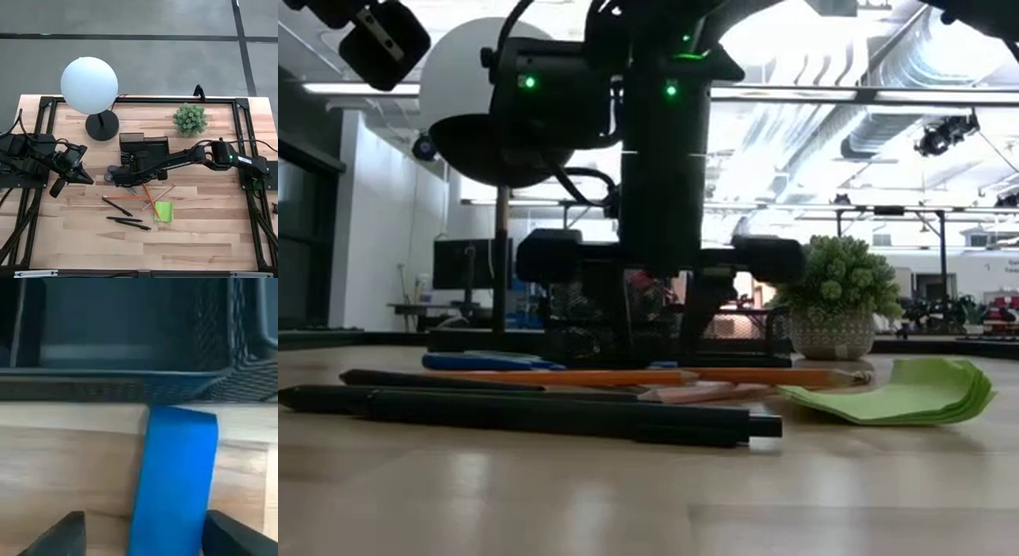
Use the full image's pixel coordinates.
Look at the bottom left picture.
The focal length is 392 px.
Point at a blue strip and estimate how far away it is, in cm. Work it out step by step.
Pixel: (172, 496)
Edges: (135, 492), (207, 504)
Apparent span = √((207 − 135)² + (504 − 492)²) = 73 px
Real span ≈ 2.0 cm
Depth = focal length × real span ÷ apparent span = 392 × 2.0 ÷ 73 = 10.7 cm
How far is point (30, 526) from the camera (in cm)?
11.1
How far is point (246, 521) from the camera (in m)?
0.113
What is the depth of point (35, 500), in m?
0.112
